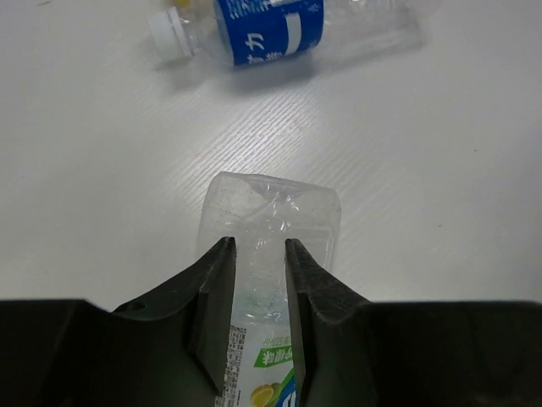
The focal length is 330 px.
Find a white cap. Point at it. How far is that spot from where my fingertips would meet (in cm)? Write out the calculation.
Where the fingertips would meet: at (260, 244), depth ≈ 14.9 cm
White cap: at (166, 27), depth ≈ 24.0 cm
Forward = object depth − fingertip depth = 24.0 − 14.9 = 9.1 cm
Right of the fingertips ≈ -7.2 cm
Down from the fingertips ≈ -14.8 cm
Distance = √(forward² + right² + down²) = √(9.1² + (-7.2)² + (-14.8)²) = 18.8 cm
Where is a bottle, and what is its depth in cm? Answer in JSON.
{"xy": [240, 31], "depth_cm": 21.2}
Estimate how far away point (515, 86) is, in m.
0.27
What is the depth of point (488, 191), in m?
0.25
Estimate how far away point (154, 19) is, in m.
0.24
